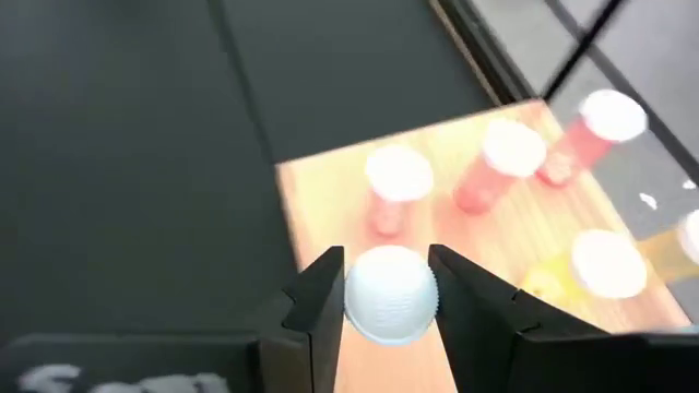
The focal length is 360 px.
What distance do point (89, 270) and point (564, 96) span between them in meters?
1.62

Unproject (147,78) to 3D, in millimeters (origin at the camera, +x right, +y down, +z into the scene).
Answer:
(-188, -112, 324)

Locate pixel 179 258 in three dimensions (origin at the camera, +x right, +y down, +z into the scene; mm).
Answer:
(-124, 43, 255)

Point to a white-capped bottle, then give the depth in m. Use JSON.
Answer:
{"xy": [390, 295], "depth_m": 0.092}

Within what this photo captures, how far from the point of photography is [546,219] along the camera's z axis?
0.710 feet

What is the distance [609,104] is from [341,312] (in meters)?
0.18

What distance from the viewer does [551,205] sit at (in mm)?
221

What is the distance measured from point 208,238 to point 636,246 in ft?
0.88

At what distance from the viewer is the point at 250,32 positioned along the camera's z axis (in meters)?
0.35

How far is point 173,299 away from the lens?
24.2 centimetres

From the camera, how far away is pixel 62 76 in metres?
0.33

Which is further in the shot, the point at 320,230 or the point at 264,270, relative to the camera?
the point at 264,270

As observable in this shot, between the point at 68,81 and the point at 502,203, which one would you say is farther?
the point at 68,81

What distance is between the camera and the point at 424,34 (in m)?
0.35

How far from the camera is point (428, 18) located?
357 millimetres

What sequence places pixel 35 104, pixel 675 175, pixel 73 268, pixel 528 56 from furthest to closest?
pixel 528 56
pixel 675 175
pixel 35 104
pixel 73 268

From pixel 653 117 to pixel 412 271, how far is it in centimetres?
176.1

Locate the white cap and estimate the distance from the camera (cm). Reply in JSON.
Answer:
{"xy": [390, 320], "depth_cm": 9.2}

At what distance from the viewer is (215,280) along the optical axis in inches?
9.78
